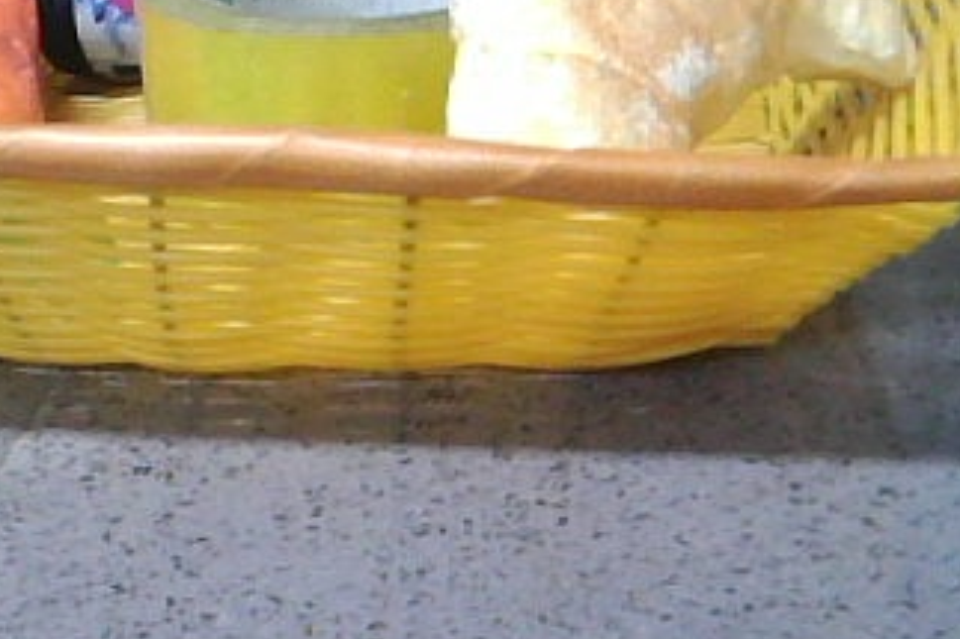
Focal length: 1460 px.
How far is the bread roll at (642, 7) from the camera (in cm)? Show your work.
True span ~ 9.1 cm
Edge pixels: (450, 7), (902, 7)
Apparent span = 902 - 450 = 452 px
Depth = focal length * true span / apparent span = 1460 * 9.1 / 452 = 29.4 cm
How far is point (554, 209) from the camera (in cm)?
26.0
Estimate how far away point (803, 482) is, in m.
0.27
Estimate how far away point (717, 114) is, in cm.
28.3
